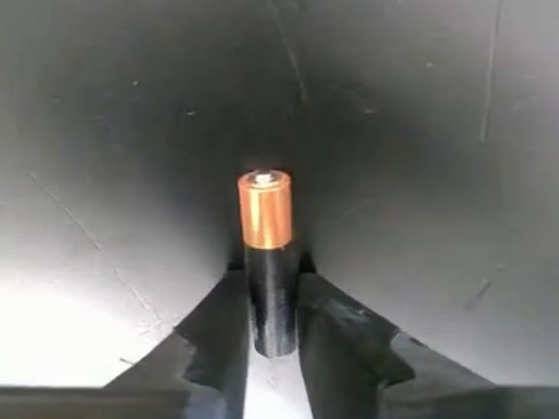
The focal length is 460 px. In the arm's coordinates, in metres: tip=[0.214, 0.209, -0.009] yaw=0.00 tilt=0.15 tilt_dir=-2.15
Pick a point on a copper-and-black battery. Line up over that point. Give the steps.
Copper-and-black battery: pixel (266, 210)
Where the gripper would land: (268, 294)
Gap right in the image ≈ -0.001 m
Gap up in the image ≈ 0.025 m
Image right, in the arm's axes = (cos(yaw), sin(yaw)) = (cos(0.00), sin(0.00)) = (1.000, 0.000)
Image up, in the arm's axes = (-sin(yaw), cos(yaw)) = (0.000, 1.000)
Move = gap right × image right + gap up × image up = -0.001 × (1.000, 0.000) + 0.025 × (0.000, 1.000) = (-0.001, 0.025) m
New position = tip + move = (0.214, 0.209) + (-0.001, 0.025) = (0.213, 0.234) m
Distance to move = √((-0.001)² + 0.025²) = 0.025 m
Lined up to begin with (within 0.02 m)? 0.025 ≥ 0.02, so no
